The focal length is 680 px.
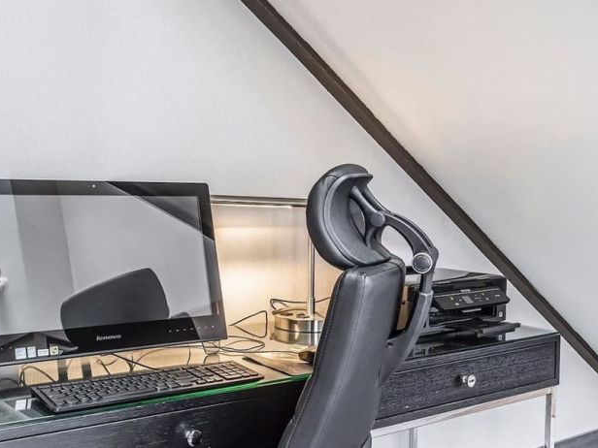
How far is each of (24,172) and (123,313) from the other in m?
0.44

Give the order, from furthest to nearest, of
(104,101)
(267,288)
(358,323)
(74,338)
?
1. (267,288)
2. (104,101)
3. (74,338)
4. (358,323)

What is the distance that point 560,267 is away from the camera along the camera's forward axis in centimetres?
241

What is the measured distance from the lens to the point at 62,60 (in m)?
1.67

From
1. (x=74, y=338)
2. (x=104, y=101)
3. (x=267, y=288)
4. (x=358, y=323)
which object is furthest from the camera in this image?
(x=267, y=288)

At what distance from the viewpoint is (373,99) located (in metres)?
2.18

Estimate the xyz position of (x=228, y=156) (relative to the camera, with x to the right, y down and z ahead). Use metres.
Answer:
(-0.20, -0.19, 1.95)

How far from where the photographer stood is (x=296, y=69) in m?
2.09

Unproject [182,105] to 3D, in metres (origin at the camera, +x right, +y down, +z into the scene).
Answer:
(-0.32, -0.33, 1.86)

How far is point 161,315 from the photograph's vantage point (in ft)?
5.11

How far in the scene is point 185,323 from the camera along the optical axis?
1.58 meters

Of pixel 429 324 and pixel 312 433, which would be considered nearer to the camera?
pixel 312 433

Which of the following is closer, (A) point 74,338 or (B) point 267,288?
(A) point 74,338

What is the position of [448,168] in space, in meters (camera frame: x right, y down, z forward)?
(0.51, -0.19, 2.29)

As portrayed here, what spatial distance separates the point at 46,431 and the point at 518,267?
1.93m

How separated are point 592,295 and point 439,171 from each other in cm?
74

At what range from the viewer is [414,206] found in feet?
7.83

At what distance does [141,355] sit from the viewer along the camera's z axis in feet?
5.21

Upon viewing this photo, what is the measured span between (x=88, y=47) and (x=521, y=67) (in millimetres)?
1092

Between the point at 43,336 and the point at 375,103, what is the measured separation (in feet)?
4.15

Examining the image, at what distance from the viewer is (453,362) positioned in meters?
1.70

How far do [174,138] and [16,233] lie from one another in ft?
1.79

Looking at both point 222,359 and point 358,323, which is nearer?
point 358,323
